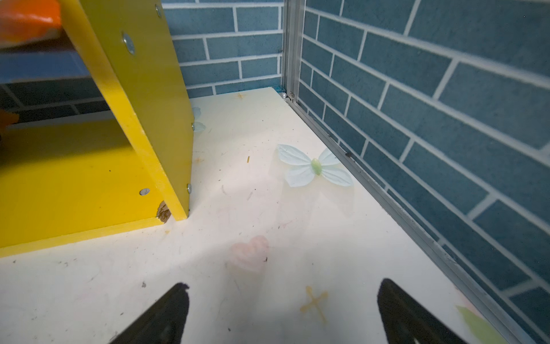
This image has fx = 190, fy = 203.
Is the spot at pixel (x=164, y=275) or is the spot at pixel (x=157, y=230) the farther one from the camera?
Answer:
spot at pixel (x=157, y=230)
Depth of the spot at pixel (x=54, y=137) minus depth of the spot at pixel (x=504, y=247) in cm? Number only.
Answer:
8
Is the spot at pixel (x=336, y=317) at a shallower depth than the spot at pixel (x=482, y=142)? True or false?
Answer:
true
